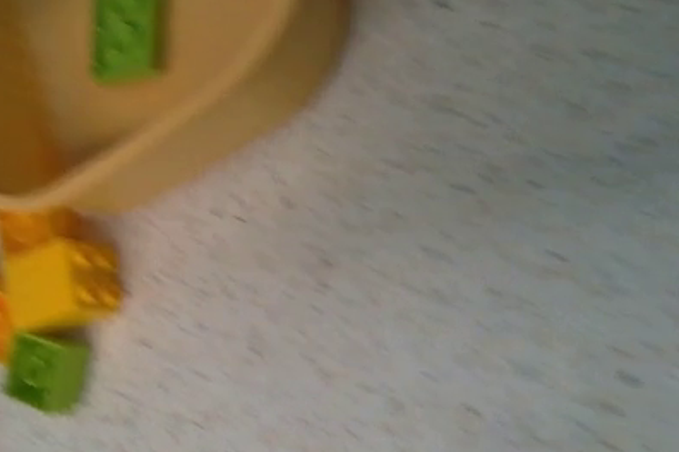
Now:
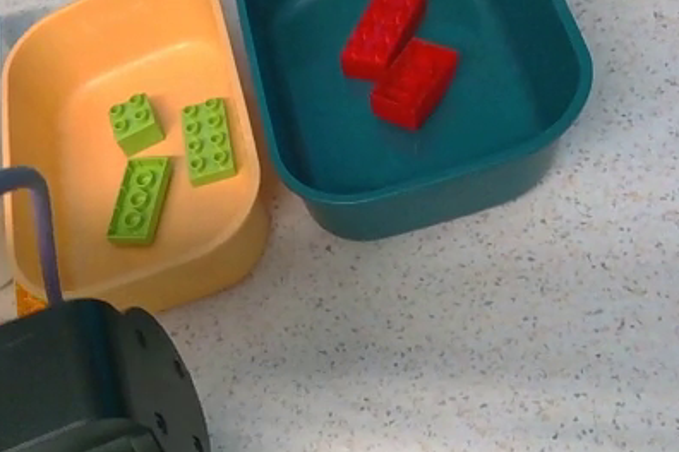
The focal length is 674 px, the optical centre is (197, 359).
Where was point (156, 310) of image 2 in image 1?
[184, 180]
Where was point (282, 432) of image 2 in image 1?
[414, 333]
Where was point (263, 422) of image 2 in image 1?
[381, 321]
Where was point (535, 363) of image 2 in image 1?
out of view
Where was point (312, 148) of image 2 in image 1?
out of view
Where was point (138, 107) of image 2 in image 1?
out of view
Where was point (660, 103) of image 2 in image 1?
out of view
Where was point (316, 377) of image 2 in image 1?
[456, 235]
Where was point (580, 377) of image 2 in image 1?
out of view
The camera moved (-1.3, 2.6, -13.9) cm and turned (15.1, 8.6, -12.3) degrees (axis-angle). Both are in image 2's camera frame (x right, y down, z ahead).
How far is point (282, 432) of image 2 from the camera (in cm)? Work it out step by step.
Same point in image 1: (414, 333)
Lens distortion: small
Without the rotation = (414, 333) rotated by (-15.1, -8.6, 12.3) degrees = (294, 546)
Disparity in y = 546 - 432 = 114 px
Pixels from centre = 546 - 359 = 187 px
Depth = (focal length × move down - pixels from centre × move ahead) / disparity = (674 × 2.6 - 187 × (-13.9)) / 114 = (1752.4 - (-2599.3)) / 114 = 4351.7 / 114 = 38.2 cm
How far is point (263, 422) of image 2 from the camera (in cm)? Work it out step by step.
Same point in image 1: (381, 321)
Lens distortion: small
Without the rotation = (381, 321) rotated by (-15.1, -8.6, 12.3) degrees = (264, 528)
Disparity in y = 528 - 422 = 106 px
Pixels from centre = 528 - 359 = 169 px
Depth = (focal length × move down - pixels from centre × move ahead) / disparity = (674 × 2.6 - 169 × (-13.9)) / 106 = (1752.4 - (-2349.1)) / 106 = 4101.5 / 106 = 38.7 cm
